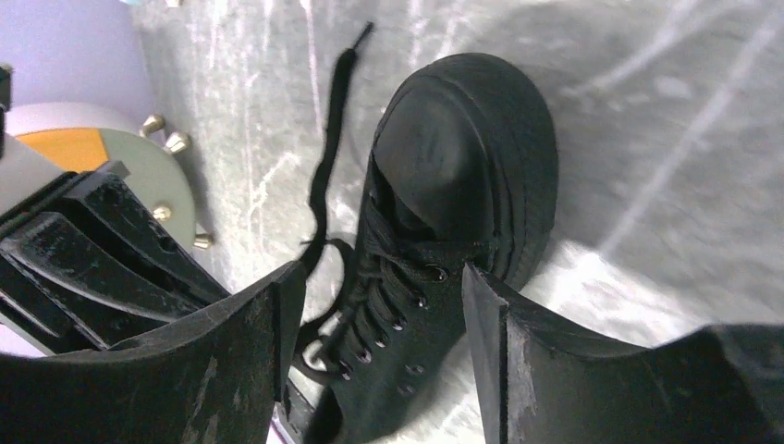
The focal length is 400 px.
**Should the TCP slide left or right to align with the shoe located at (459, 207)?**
Right

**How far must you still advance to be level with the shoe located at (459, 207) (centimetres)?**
0.9 centimetres

